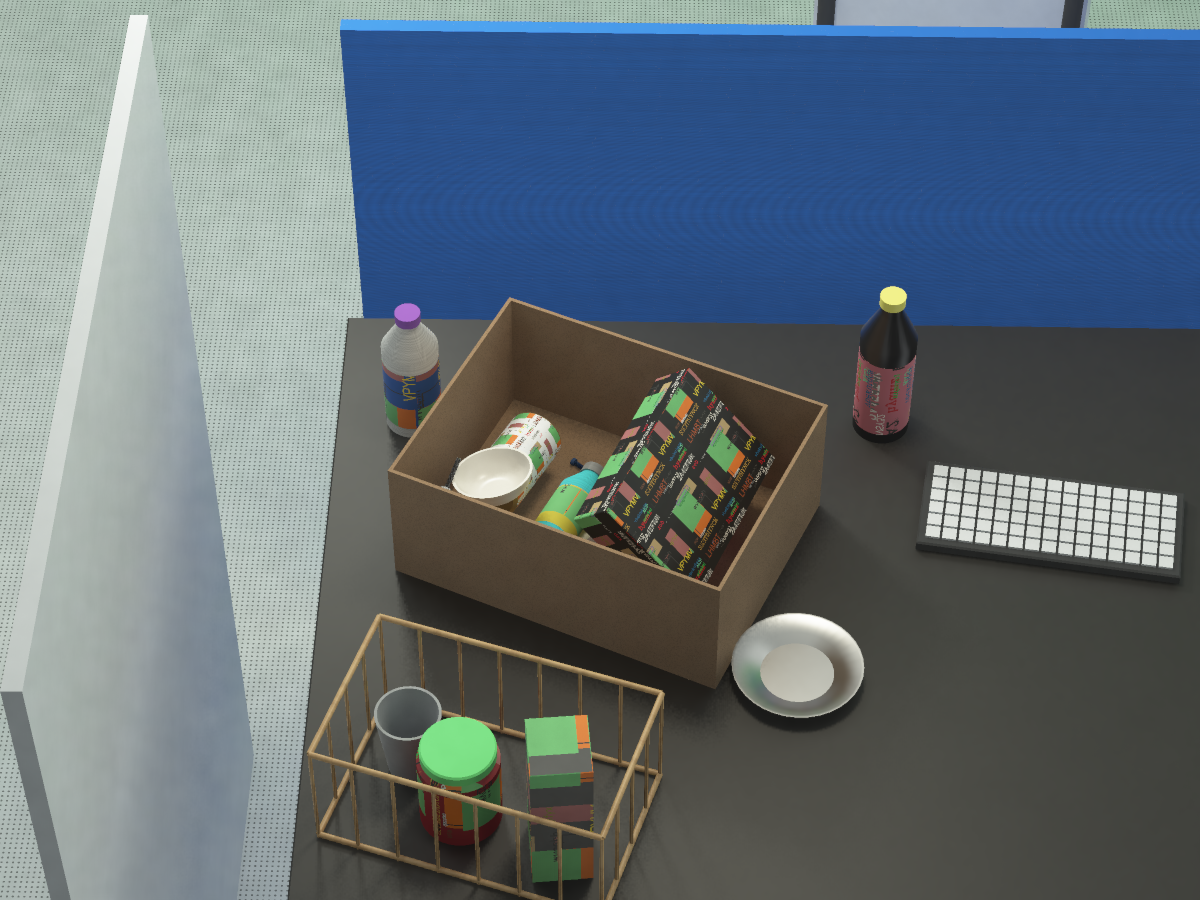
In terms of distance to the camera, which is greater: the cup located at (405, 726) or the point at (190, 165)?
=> The point at (190, 165)
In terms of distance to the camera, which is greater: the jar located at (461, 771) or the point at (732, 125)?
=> The point at (732, 125)
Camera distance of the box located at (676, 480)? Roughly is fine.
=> About 3.3 metres
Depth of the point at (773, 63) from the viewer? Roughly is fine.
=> About 3.6 metres
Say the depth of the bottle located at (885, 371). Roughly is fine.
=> About 3.4 metres
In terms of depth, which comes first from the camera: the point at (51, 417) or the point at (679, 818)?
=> The point at (679, 818)
